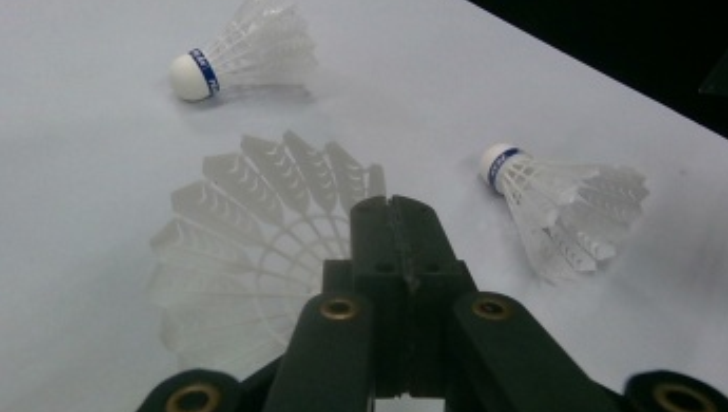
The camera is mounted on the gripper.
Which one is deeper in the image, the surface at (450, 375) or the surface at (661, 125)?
The surface at (661, 125).
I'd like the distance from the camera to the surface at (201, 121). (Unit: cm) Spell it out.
Twenty-five centimetres.
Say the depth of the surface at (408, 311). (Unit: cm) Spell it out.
Eight centimetres.
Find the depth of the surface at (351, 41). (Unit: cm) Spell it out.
Thirty-six centimetres.
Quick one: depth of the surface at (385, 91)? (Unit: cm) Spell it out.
Thirty-two centimetres.
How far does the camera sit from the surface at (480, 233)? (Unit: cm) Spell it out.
Twenty-four centimetres.
